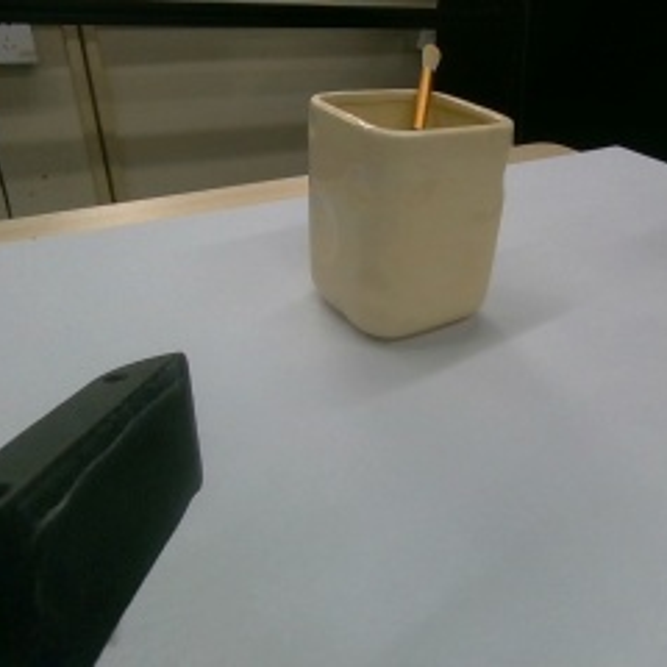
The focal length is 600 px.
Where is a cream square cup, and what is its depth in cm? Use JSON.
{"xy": [407, 184], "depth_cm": 26.5}
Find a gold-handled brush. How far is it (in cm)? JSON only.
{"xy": [432, 56], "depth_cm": 33.0}
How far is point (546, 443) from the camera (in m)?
0.26
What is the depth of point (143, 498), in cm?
7.2
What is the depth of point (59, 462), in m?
0.06
